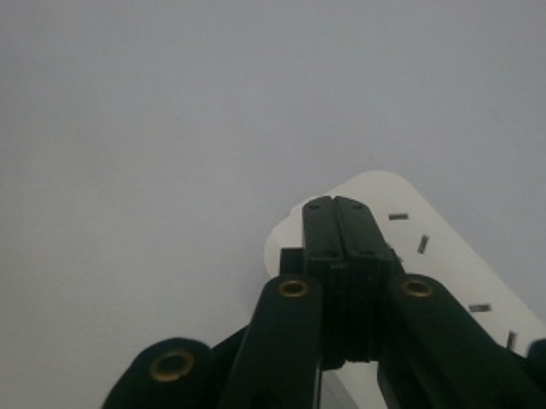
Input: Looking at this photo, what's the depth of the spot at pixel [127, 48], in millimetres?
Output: 237 mm
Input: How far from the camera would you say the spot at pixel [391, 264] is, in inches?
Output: 2.8 in
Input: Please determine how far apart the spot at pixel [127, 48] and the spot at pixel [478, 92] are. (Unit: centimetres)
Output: 21.6 cm
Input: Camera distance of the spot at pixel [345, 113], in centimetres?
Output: 20.6 cm
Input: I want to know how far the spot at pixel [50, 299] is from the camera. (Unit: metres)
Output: 0.163 m
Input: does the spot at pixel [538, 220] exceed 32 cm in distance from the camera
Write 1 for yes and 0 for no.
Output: 0
